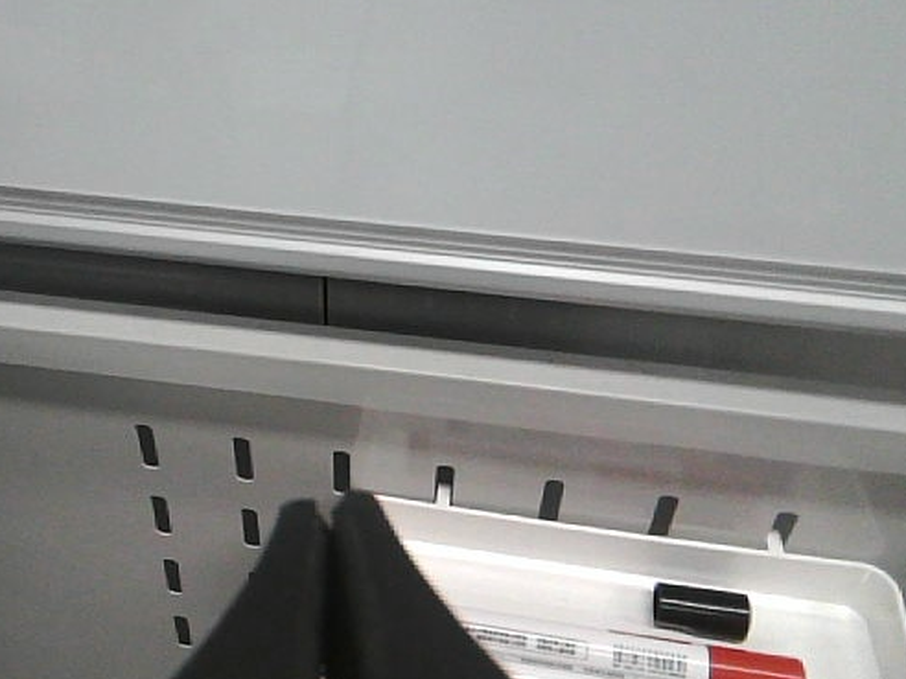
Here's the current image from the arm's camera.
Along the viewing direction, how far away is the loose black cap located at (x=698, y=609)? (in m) about 0.326 m
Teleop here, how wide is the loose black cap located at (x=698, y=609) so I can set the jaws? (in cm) about 1.6 cm
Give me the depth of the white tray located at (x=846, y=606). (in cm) about 32.3 cm
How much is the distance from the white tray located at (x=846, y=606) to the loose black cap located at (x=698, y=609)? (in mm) about 51 mm
